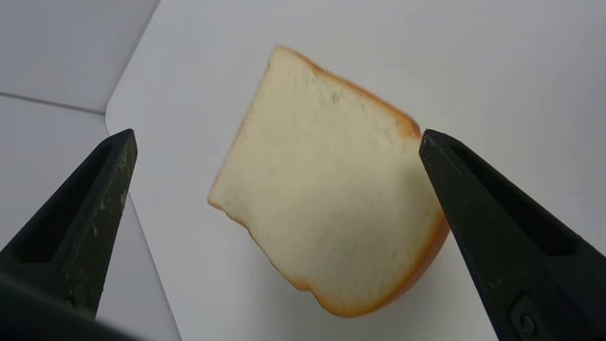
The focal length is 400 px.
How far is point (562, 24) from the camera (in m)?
0.200
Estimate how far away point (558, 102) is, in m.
0.197
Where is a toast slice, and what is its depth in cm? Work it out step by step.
Position in the image: (323, 188)
Edge pixels: (285, 278), (384, 101)
Span in the image = √((384 − 285)² + (278 − 101)²) = 203 px
True span ≈ 10.2 cm
Distance from the camera = focal length × true span ÷ span in the image = 400 × 10.2 ÷ 203 = 20.1 cm
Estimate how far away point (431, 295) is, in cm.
23.0
